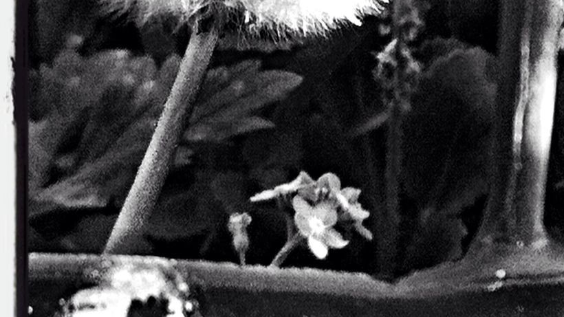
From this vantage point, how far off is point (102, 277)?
23.0 centimetres.
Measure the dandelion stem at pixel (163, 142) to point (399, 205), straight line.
3.3 centimetres.
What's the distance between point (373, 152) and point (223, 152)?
2.0 centimetres.
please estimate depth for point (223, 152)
23.0 centimetres.
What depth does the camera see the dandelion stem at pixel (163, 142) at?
23.0 centimetres.
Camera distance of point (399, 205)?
23.1 centimetres.
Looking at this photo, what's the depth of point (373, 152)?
23.1 centimetres.
